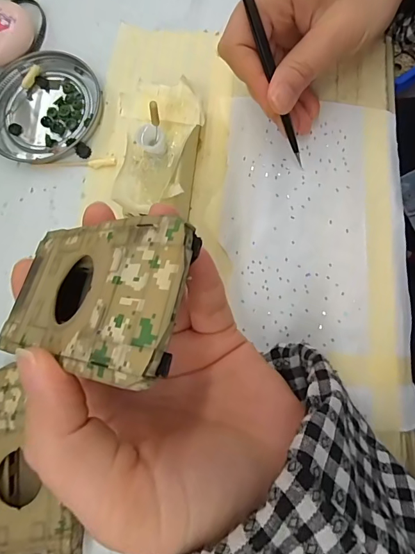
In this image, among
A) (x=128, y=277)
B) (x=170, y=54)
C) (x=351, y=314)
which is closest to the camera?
(x=128, y=277)

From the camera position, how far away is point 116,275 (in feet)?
0.42

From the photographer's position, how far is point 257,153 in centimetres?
23.6

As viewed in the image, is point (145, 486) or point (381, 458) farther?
point (381, 458)

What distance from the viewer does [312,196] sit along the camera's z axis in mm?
229

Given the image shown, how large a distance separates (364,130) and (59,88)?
8.19 inches

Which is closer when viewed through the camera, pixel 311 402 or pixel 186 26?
pixel 311 402

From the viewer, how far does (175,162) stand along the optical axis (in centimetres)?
21.1

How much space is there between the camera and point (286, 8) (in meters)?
0.18

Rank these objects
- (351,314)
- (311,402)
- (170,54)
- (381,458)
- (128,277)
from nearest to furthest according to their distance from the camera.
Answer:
1. (128,277)
2. (311,402)
3. (381,458)
4. (351,314)
5. (170,54)

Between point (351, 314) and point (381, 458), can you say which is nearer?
point (381, 458)

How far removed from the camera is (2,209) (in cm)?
26.5

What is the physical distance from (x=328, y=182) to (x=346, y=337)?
0.09 metres

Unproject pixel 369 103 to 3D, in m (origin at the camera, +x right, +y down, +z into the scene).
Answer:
(0.105, -0.112, 0.224)

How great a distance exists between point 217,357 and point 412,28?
22.8 cm

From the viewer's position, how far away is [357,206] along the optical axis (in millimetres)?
225

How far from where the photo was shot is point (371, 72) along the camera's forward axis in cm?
22.5

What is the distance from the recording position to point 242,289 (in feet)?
0.77

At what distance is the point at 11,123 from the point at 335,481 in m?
0.27

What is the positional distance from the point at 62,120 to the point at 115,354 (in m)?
0.20

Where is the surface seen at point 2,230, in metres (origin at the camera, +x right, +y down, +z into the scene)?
(-0.128, -0.034, 0.264)

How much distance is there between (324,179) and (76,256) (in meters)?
0.15

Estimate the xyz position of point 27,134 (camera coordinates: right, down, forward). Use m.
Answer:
(-0.119, -0.098, 0.262)
